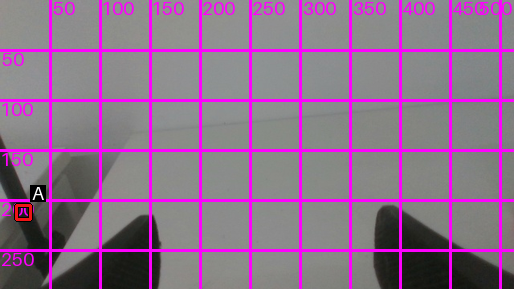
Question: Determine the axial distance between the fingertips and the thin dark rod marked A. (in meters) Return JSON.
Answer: {"estimate_m": 0.258}

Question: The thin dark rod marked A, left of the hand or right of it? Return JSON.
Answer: {"estimate": "left"}

